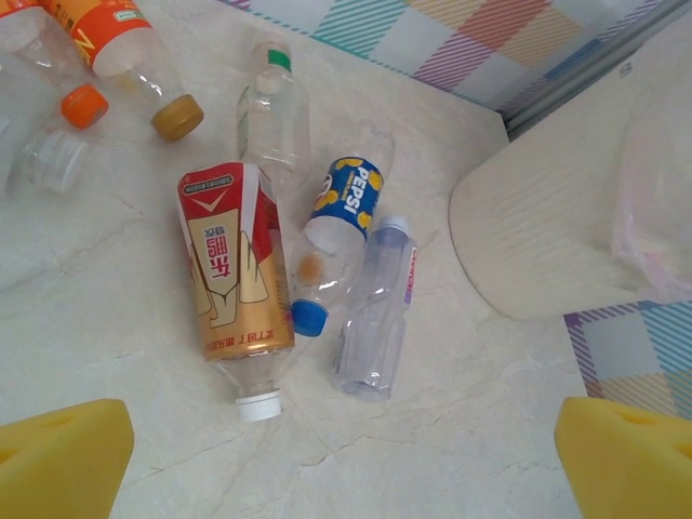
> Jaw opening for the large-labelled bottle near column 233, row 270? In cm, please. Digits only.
6.6
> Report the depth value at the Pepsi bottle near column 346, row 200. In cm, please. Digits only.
37.7
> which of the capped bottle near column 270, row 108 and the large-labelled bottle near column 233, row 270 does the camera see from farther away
capped bottle
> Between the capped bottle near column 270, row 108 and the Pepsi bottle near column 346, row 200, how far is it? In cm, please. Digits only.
10.7
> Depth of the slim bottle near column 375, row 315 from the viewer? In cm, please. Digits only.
36.0
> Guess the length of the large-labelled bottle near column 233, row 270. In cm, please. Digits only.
17.9
